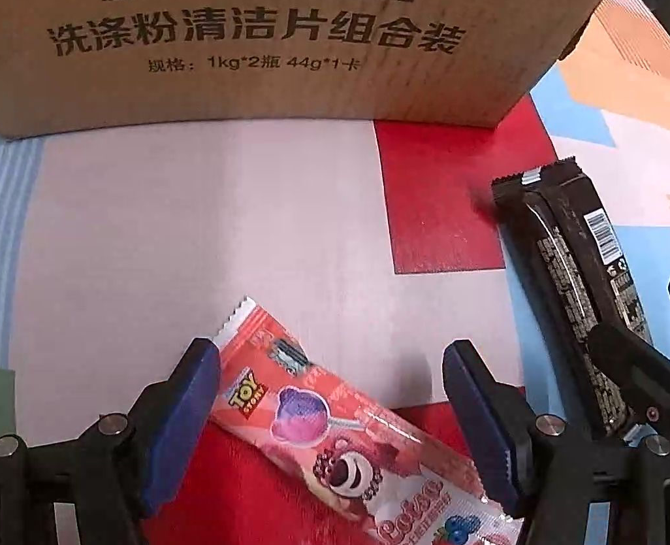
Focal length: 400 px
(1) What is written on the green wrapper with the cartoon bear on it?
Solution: The bear's wrapper is pinkish red, not green.
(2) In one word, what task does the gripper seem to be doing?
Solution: Grasping
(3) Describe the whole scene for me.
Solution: A gripper with dark fingers is positioned over a shiny packet printed with a cartoon bear and a lollipop. A dark wrapper with a barcode lies to the right, and a cardboard box with Chinese printing stands at the back. They all rest on a surface patterned with patches of red, blue, orange and pale colour.
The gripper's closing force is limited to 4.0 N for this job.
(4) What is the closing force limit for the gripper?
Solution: 4.0 N
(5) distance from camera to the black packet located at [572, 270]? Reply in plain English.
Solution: The black packet located at [572, 270] appears at a camera distance of 13.6 cm.
